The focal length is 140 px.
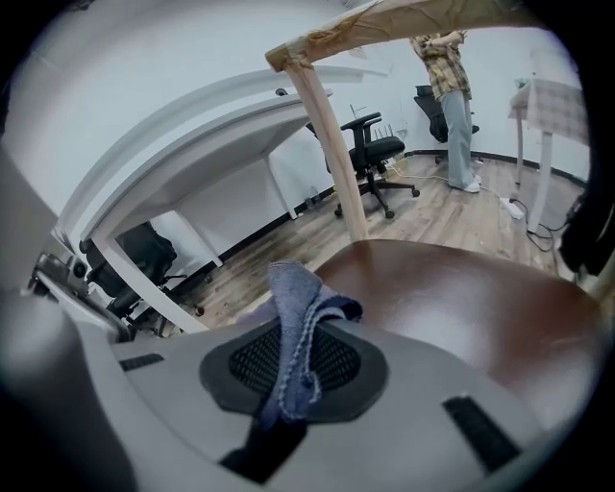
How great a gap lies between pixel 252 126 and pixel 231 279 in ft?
3.439

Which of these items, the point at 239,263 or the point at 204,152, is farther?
the point at 239,263

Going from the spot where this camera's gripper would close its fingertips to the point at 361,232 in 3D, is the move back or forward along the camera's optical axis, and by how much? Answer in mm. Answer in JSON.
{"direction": "forward", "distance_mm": 84}

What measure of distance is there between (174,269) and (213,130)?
1.415 m

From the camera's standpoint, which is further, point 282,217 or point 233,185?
point 282,217

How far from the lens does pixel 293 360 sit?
0.079 metres

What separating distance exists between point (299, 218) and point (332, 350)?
145.9cm

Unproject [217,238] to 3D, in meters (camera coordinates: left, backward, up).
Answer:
(0.806, -1.297, 0.062)

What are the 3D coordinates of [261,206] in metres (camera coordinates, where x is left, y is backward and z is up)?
(0.390, -1.402, 0.392)

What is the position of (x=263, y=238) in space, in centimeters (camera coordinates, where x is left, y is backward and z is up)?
(37.6, -144.5, 6.5)

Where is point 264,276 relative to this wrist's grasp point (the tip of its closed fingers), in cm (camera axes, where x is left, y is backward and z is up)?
(23.5, -84.1, -15.6)

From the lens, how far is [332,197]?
5.280 feet

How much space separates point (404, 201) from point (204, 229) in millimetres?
1737

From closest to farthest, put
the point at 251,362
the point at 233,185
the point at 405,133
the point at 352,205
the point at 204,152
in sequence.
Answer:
the point at 251,362 < the point at 352,205 < the point at 204,152 < the point at 233,185 < the point at 405,133

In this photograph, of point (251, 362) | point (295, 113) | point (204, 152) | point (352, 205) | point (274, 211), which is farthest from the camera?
point (274, 211)

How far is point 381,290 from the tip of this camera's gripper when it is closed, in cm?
9.0

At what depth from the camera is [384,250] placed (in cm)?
16.5

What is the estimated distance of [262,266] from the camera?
105.0 cm

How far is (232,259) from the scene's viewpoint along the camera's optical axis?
134.6 cm

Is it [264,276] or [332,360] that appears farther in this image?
[264,276]

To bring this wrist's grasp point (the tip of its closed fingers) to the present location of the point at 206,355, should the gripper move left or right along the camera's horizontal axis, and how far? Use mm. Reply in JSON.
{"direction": "left", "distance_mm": 35}

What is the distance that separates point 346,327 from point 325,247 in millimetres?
861

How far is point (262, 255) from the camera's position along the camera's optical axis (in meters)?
1.184

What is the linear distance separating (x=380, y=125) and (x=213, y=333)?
271.0cm

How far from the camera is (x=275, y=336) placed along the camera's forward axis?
80 mm

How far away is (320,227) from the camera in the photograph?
3.835 feet

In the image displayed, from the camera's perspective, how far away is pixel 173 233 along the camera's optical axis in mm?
1069
